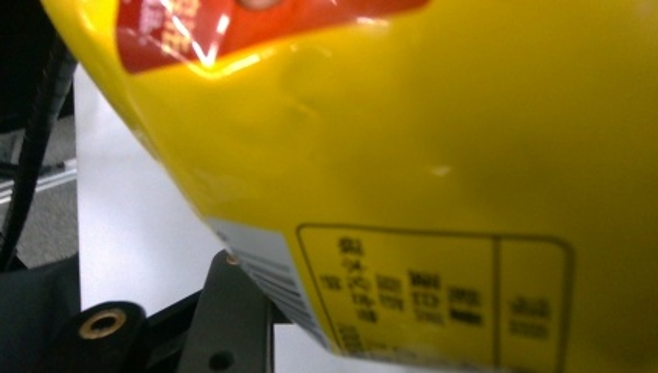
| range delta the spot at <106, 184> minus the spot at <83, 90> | -5 cm |
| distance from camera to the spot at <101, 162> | 20 cm |
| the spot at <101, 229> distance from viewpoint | 17 cm |
